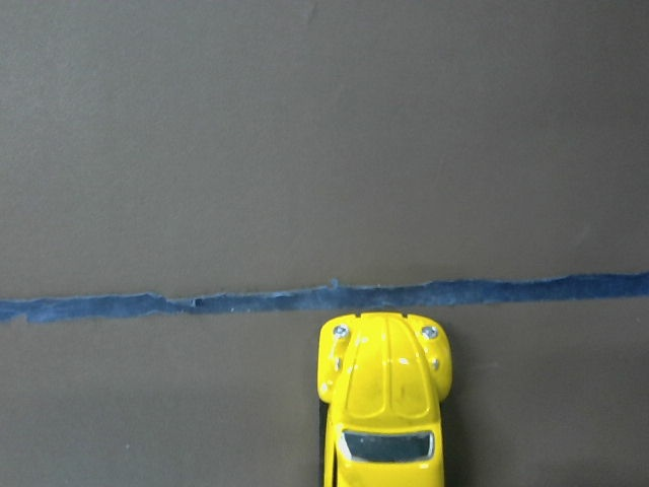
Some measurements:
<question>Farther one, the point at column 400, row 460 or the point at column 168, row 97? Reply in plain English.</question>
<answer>The point at column 168, row 97.</answer>
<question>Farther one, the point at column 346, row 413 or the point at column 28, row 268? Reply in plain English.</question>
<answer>The point at column 28, row 268.</answer>
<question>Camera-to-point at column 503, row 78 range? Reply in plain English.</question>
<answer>Roughly 18 centimeters.</answer>
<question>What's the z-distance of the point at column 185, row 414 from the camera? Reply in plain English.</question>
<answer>Estimated at 19 centimeters.</answer>
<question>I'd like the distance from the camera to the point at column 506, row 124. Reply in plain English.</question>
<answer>The depth is 18 centimeters.</answer>
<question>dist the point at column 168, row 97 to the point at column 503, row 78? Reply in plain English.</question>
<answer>The distance is about 13 centimeters.</answer>
